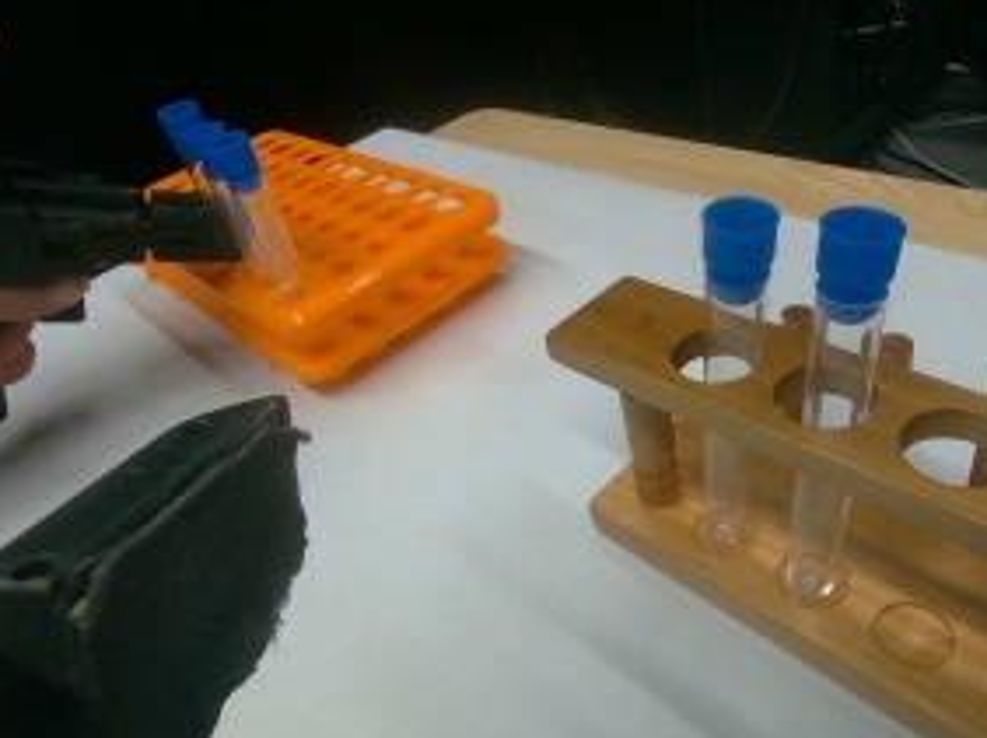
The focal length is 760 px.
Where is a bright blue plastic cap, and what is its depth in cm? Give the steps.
Pixel: (736, 218)
Edges: (740, 197), (740, 302)
Span in the image = 302 - 197 = 105 px
Actual span ≈ 2.2 cm
Depth = focal length × actual span / span in the image = 760 × 2.2 / 105 = 15.9 cm
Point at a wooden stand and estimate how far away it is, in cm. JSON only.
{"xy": [943, 638], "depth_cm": 19.5}
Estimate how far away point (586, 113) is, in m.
1.623
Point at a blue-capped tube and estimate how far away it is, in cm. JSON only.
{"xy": [862, 232], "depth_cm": 14.5}
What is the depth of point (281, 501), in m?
0.080
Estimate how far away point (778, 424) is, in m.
0.166
